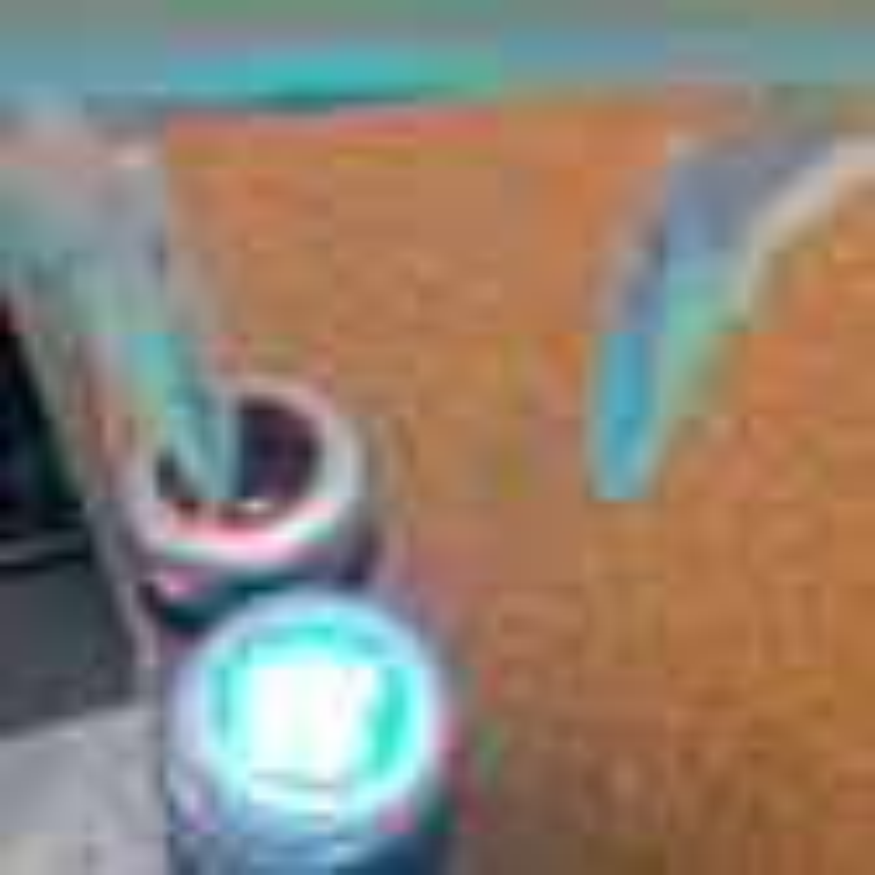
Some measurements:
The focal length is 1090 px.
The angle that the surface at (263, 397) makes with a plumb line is 82 degrees.
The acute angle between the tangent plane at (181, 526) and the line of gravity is 69 degrees.
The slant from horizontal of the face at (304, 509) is 23 degrees.
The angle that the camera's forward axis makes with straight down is 40 degrees.
